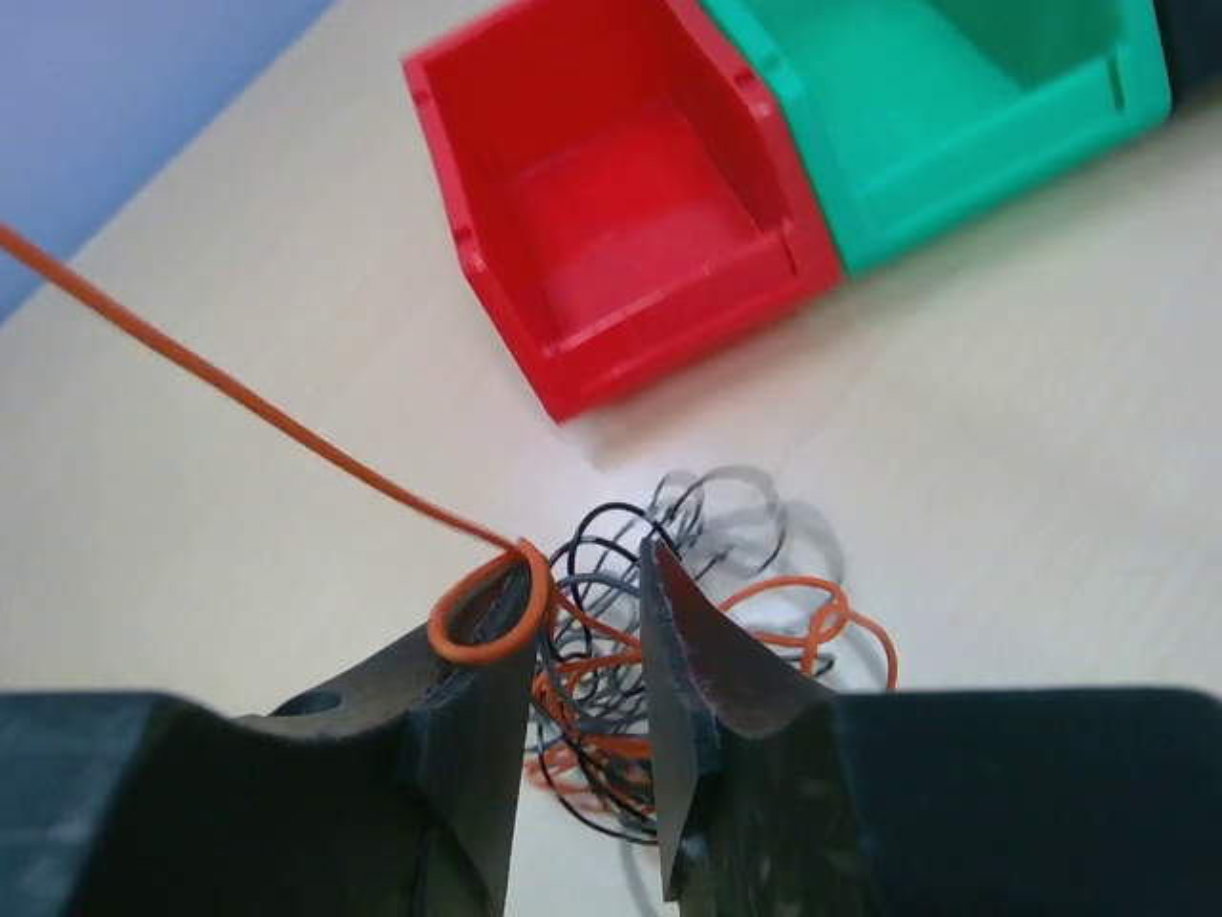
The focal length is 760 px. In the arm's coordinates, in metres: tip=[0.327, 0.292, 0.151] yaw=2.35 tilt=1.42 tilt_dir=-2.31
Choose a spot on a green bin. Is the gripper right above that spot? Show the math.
Green bin: pixel (930, 109)
Where the gripper would land: (721, 703)
Error right in the image: about 0.115 m
Error up in the image: about 0.236 m
Image right, in the arm's axes = (cos(yaw), sin(yaw)) = (cos(2.35), sin(2.35)) = (-0.703, 0.711)
Image up, in the arm's axes = (-sin(yaw), cos(yaw)) = (-0.711, -0.703)
Move = error right * image right + error up * image up = 0.115 * (-0.703, 0.711) + 0.236 * (-0.711, -0.703) = (-0.249, -0.084) m
Target = tip + move = (0.327, 0.292) + (-0.249, -0.084) = (0.078, 0.208) m
Distance to move = sqrt((-0.249)^2 + (-0.084)^2) = 0.263 m
Lined up (within 0.02 m)? 0.263 >= 0.02, so no
